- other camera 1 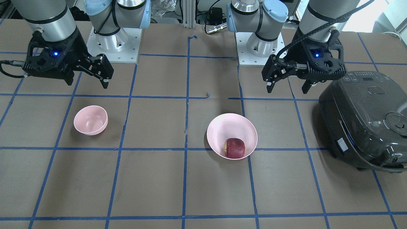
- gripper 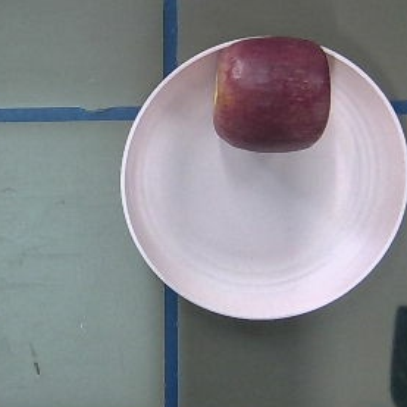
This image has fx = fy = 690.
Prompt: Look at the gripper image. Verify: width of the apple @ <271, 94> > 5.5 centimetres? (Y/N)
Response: Y.

